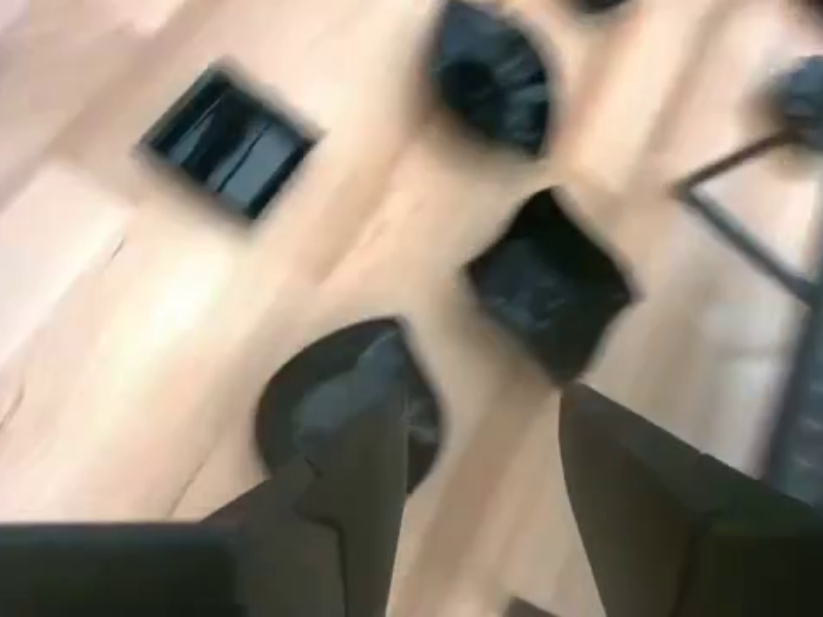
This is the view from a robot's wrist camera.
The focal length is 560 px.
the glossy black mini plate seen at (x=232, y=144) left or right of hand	left
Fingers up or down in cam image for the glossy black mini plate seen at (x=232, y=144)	up
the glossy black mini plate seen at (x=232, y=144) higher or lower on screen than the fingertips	higher
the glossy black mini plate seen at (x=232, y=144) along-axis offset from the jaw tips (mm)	193
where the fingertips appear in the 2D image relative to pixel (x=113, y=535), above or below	above
